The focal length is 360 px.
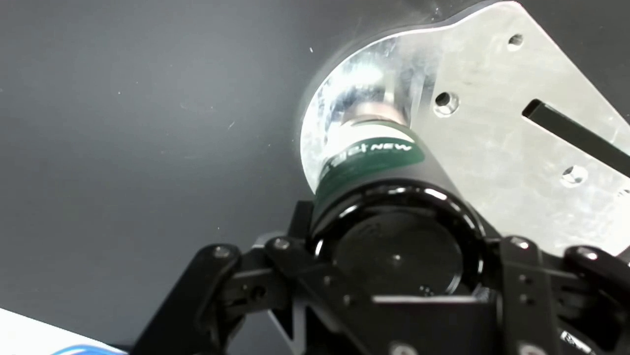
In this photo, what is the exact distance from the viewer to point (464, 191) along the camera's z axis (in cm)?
24.7

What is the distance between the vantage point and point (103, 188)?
28.9 centimetres

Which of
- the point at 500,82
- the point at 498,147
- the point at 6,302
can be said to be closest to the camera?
the point at 500,82

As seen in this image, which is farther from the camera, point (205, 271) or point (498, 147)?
point (498, 147)

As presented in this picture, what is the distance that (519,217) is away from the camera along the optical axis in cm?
25.5

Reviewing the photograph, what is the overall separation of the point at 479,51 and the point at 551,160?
0.09m

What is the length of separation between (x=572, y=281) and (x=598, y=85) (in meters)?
0.17

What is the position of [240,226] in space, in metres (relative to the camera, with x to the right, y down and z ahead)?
(-0.063, 0.040, 0.302)

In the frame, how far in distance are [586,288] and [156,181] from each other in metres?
0.27

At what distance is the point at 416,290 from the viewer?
0.443 ft

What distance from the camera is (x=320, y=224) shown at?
0.418 ft

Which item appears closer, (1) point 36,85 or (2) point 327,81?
(2) point 327,81

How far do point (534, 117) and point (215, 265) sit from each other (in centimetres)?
20.4

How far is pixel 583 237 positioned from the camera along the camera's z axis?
0.859ft

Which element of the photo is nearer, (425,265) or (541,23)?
(425,265)

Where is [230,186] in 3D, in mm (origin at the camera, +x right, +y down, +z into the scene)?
(-68, 6, 283)

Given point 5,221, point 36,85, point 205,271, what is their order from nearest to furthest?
1. point 205,271
2. point 36,85
3. point 5,221

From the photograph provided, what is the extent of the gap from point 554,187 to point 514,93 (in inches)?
3.01

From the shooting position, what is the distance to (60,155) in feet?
0.91

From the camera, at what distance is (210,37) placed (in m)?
0.23

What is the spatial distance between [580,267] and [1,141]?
36.3 cm

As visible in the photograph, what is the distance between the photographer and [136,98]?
0.25m

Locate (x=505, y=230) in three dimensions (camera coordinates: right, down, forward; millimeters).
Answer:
(137, 37, 263)
